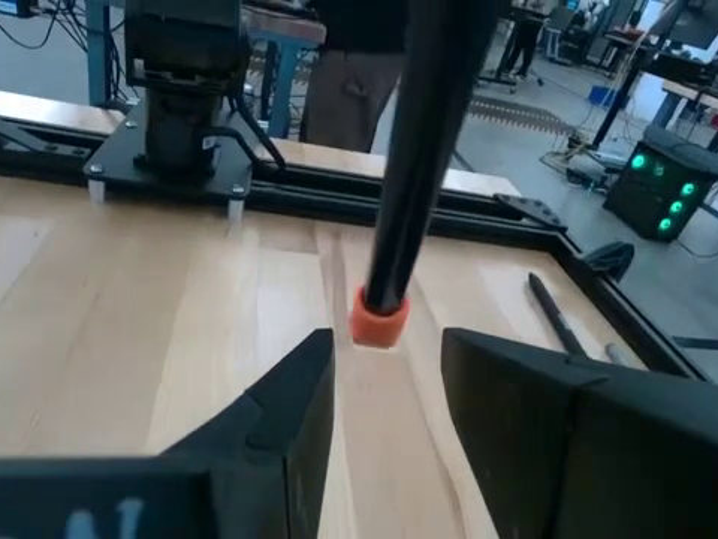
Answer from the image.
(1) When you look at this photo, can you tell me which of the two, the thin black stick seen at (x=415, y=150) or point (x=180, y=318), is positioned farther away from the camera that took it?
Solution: Point (x=180, y=318).
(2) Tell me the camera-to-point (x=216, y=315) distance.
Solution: 30.2 cm.
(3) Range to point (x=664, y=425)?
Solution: 4.8 cm.
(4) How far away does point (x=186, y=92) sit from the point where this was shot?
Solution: 36.4 cm.
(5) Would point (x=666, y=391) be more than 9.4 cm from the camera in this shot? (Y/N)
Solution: N.
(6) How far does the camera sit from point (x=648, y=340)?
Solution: 37.1 cm.
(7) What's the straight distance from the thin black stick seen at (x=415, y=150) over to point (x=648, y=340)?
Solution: 38.1 cm.
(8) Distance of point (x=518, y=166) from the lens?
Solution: 358.8 cm.
